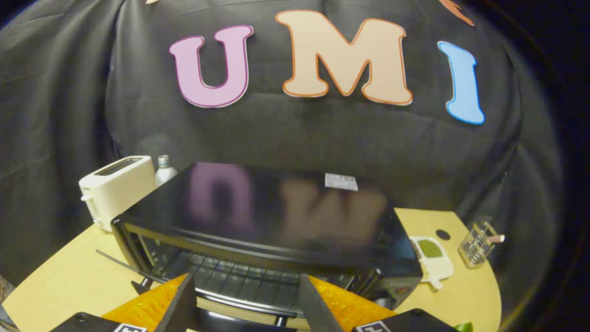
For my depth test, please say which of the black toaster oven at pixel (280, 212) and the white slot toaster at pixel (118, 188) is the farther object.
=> the white slot toaster
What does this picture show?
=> A gripper with orange and black fingers faces a black oven on a light table, with a white toaster to its left and colourful letters on a black cloth behind.
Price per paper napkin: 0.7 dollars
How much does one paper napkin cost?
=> 0.7 dollars
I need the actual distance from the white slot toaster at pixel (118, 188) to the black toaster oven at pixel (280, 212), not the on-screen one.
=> 43.3 centimetres
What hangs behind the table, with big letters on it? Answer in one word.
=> Curtain
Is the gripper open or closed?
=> The gripper is open.
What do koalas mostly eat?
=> Koalas mostly eat eucalyptus leaves.
